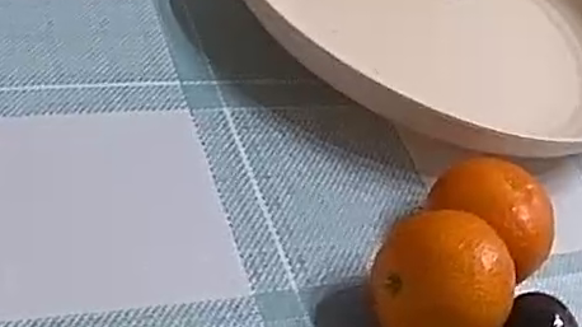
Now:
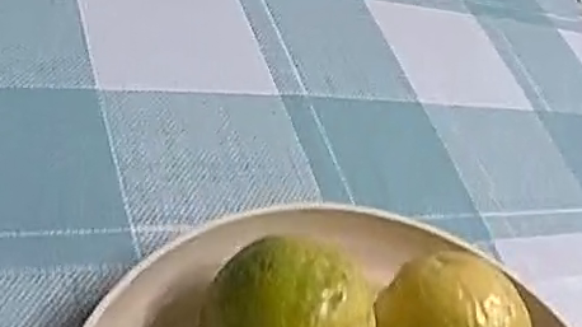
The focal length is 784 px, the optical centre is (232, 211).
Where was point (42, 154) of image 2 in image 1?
out of view
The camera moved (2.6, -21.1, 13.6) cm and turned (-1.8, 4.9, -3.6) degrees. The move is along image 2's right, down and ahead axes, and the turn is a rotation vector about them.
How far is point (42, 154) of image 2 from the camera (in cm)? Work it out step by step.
Match in image 1: out of view, so can't triangulate
Depth ≈ 29.9 cm
